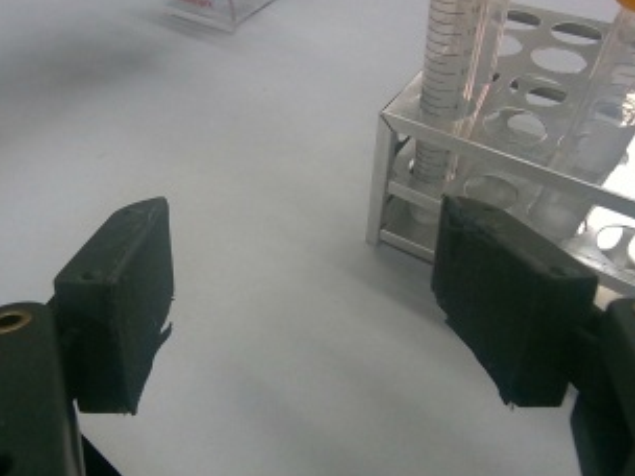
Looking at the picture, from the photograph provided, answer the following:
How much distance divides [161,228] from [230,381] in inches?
4.00

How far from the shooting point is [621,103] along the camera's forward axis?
0.124 metres

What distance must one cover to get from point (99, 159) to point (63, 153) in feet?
0.084

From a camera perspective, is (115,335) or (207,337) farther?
(207,337)

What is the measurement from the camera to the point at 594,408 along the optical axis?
0.233 ft

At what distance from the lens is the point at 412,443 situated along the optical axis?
16.4 centimetres

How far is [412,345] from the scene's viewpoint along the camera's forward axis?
0.612ft

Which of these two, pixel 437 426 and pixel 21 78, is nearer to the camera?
pixel 437 426

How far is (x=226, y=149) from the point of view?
0.261 metres

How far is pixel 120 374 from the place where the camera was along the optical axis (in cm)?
7.0

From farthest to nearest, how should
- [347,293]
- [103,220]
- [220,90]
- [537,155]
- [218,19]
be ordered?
[218,19], [220,90], [103,220], [347,293], [537,155]

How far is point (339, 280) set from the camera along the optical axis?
0.206 metres

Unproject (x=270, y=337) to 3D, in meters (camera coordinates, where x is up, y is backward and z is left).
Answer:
(-0.041, -0.188, 0.020)

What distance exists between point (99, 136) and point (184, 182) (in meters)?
0.076

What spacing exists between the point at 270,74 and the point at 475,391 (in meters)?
0.235

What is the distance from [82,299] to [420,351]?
0.477ft

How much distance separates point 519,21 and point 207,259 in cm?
17.4

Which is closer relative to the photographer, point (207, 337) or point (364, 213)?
point (207, 337)

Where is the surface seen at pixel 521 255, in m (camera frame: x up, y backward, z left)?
(-0.003, -0.080, -0.034)

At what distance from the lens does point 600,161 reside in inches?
5.48

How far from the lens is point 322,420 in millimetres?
167

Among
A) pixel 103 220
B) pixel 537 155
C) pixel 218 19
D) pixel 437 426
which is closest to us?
pixel 537 155

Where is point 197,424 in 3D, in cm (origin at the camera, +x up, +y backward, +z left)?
(-6.9, -16.5, 4.5)
